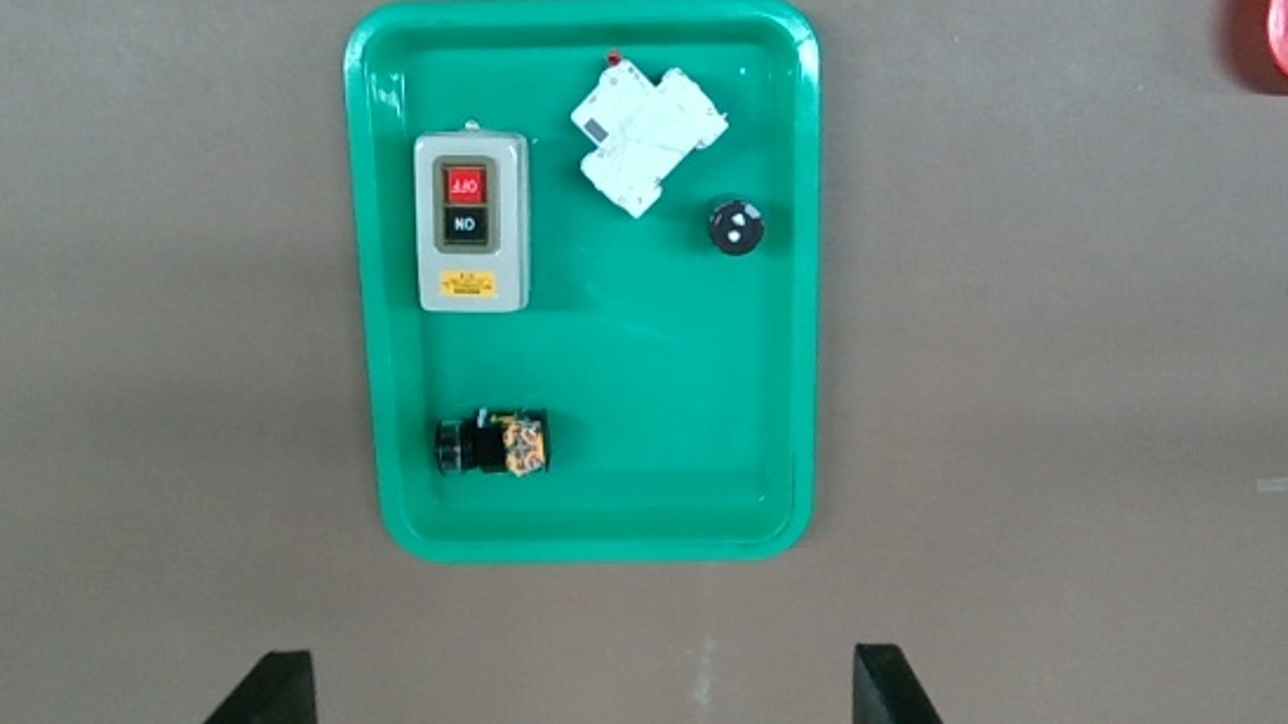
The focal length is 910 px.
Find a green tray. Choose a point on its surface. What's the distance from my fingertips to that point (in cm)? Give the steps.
Where the fingertips would meet: pixel (589, 664), depth ≈ 16.4 cm
Green tray: pixel (772, 215), depth ≈ 54.2 cm
Forward = object depth − fingertip depth = 54.2 − 16.4 = 37.8 cm
Right of the fingertips ≈ 8.5 cm
Down from the fingertips ≈ -12.5 cm
Straight-line distance = √(forward² + right² + down²) = √(37.8² + 8.5² + (-12.5)²) = 40.7 cm
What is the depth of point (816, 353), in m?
0.562
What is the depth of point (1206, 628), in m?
0.598
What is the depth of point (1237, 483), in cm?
57.6
